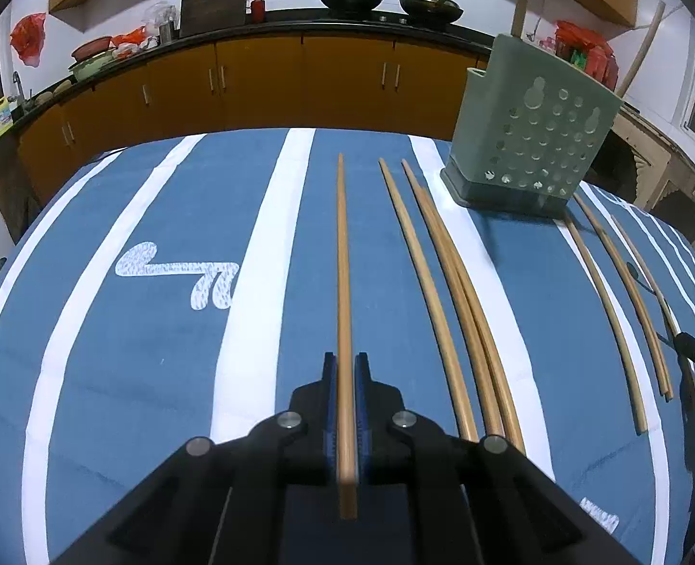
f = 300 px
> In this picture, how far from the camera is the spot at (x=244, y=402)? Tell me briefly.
116 millimetres from the camera.
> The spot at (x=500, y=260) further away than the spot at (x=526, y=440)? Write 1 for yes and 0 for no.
1
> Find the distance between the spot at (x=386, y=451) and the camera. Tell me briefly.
About 64 millimetres.
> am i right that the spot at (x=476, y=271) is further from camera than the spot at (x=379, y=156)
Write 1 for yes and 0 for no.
0
